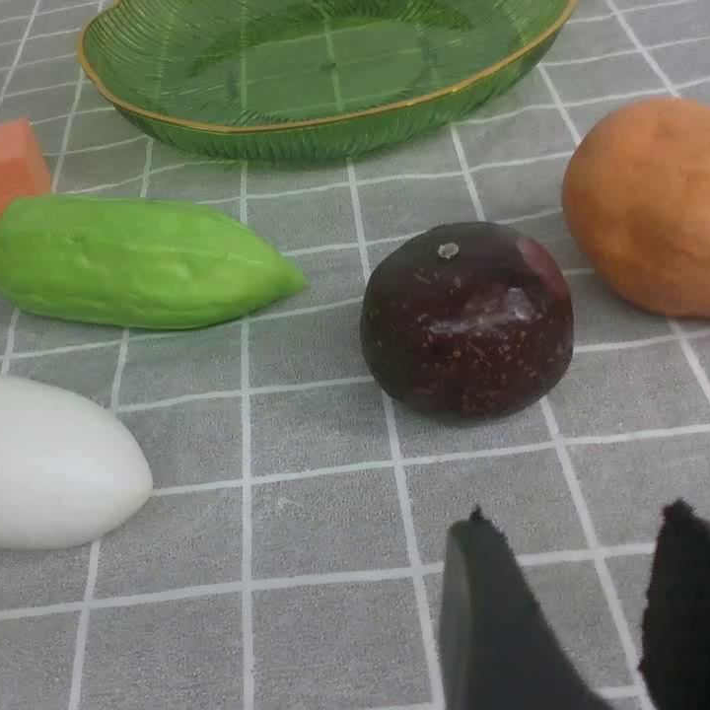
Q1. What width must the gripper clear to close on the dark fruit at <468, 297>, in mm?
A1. 62 millimeters

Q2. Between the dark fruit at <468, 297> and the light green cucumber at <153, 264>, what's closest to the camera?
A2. the dark fruit

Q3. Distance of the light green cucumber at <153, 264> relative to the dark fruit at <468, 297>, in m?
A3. 0.113 meters

